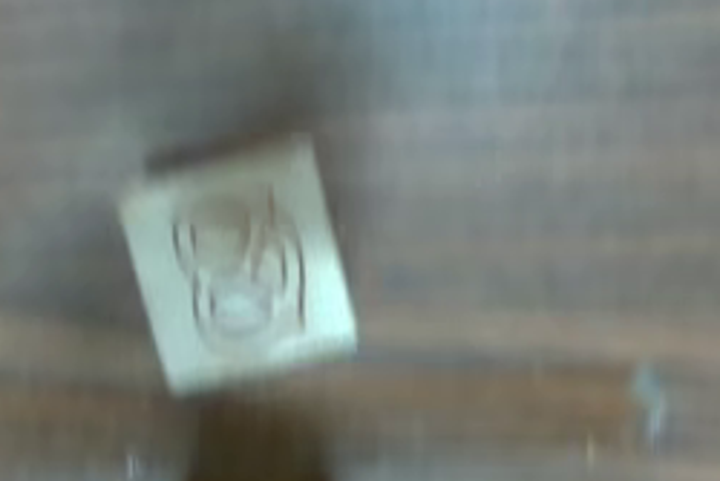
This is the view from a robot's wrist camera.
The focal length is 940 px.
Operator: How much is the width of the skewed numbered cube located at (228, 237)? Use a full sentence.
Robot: The physical width of the skewed numbered cube located at (228, 237) comes out to 28 mm.
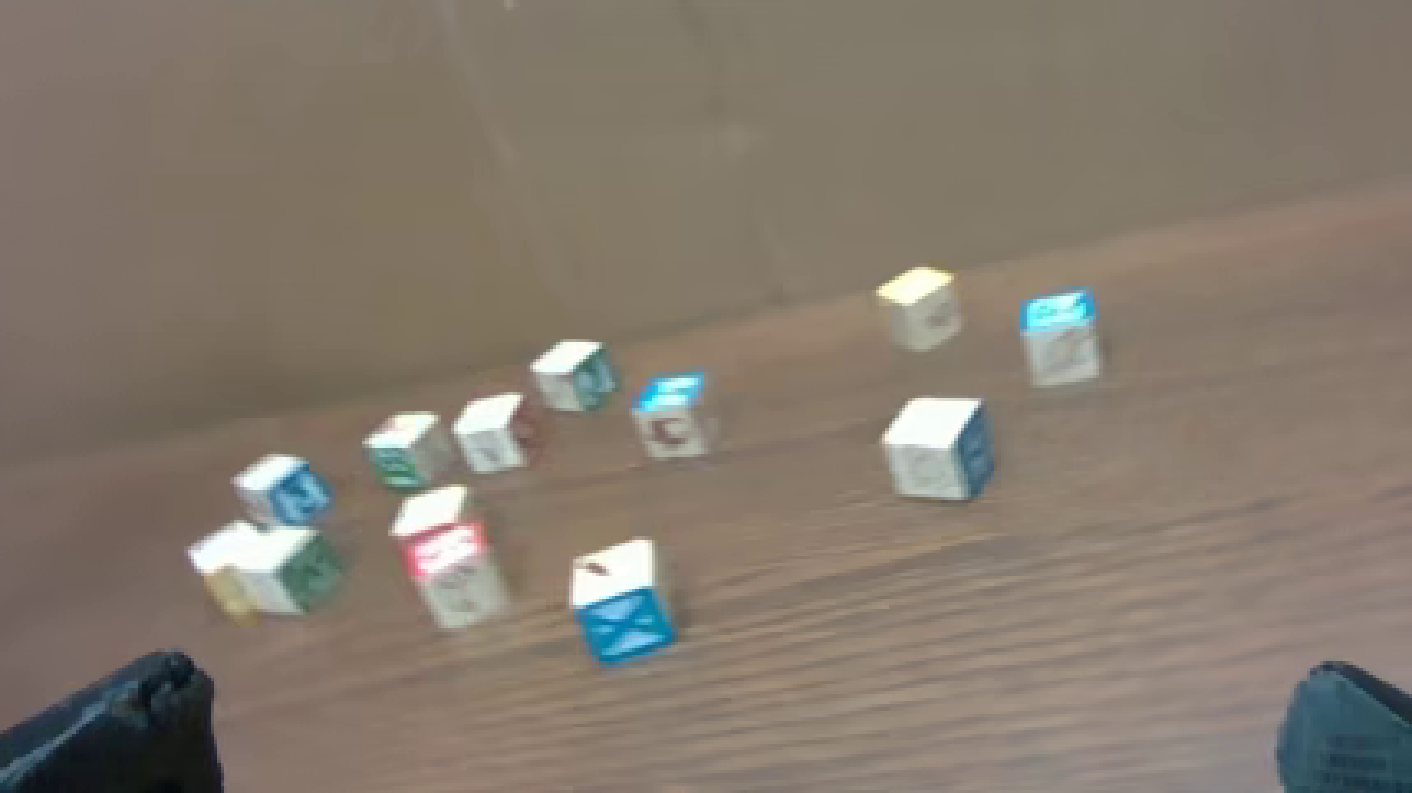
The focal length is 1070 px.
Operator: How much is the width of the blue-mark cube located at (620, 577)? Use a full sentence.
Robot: The physical width of the blue-mark cube located at (620, 577) comes out to 35 mm.
